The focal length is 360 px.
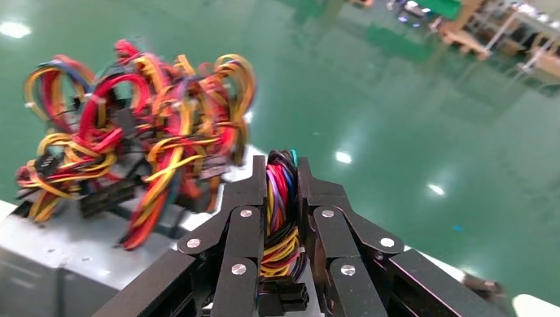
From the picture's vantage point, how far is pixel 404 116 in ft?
9.314

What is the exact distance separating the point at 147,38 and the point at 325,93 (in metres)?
1.301

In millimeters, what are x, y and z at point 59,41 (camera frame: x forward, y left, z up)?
(1965, 1270, 679)

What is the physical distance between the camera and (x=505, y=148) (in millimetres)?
3104

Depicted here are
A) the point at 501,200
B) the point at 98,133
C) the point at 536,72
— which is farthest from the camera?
the point at 536,72

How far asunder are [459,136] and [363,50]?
1183 mm

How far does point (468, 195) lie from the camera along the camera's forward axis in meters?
2.419

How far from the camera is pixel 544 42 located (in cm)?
525.0

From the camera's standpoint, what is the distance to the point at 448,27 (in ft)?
15.696

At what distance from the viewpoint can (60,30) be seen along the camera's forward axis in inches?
79.96

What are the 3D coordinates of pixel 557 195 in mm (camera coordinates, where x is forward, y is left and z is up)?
(2861, -2140, -288)

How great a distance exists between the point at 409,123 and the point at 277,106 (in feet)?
3.691

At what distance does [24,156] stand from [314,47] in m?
2.413

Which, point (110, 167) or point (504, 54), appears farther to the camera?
point (504, 54)

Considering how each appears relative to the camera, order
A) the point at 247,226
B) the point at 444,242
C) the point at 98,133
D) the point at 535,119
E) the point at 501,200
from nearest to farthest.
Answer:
the point at 247,226
the point at 98,133
the point at 444,242
the point at 501,200
the point at 535,119

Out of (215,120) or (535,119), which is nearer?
(215,120)

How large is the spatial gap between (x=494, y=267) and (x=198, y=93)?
86.77 inches

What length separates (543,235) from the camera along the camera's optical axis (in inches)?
95.05

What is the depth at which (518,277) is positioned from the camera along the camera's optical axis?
2.044 metres

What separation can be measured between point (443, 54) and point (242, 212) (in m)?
4.670

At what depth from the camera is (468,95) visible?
3.617 meters

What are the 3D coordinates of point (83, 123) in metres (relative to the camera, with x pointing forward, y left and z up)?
(0.298, 0.171, 0.031)

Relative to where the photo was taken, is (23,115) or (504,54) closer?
(23,115)
